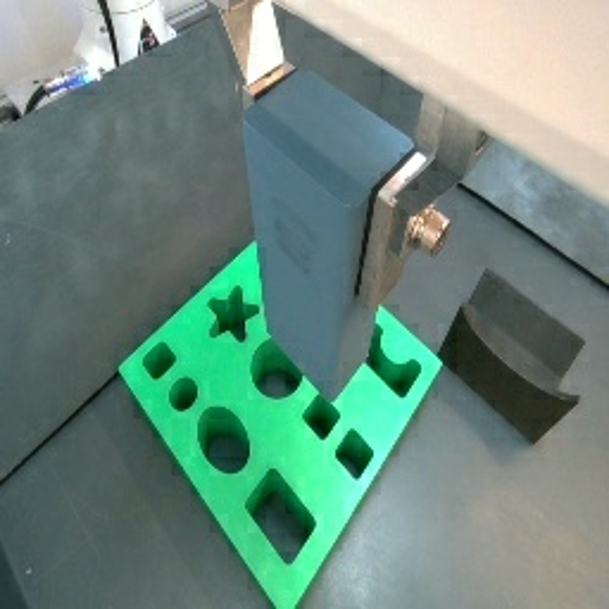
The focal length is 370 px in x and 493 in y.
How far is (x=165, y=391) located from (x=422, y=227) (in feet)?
0.996

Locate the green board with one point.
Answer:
(241, 455)

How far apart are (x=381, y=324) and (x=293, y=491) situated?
0.162 meters

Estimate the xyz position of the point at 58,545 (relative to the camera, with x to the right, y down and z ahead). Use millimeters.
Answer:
(-218, 164, 336)

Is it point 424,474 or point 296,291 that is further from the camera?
point 424,474

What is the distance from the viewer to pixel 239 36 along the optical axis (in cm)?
12.2

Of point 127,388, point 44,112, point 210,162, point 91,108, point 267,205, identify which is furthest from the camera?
point 210,162

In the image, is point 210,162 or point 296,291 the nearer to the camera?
point 296,291

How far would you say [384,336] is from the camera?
0.394 metres

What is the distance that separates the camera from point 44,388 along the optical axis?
0.371 m

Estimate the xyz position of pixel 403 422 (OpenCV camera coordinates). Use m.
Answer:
(0.099, 0.081, 0.349)

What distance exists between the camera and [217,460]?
37.7 centimetres

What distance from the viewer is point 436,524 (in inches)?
14.02

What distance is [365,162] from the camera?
0.114m

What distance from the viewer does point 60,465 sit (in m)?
0.370

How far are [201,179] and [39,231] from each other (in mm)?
179

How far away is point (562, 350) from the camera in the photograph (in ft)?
1.350

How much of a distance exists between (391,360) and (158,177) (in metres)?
0.303
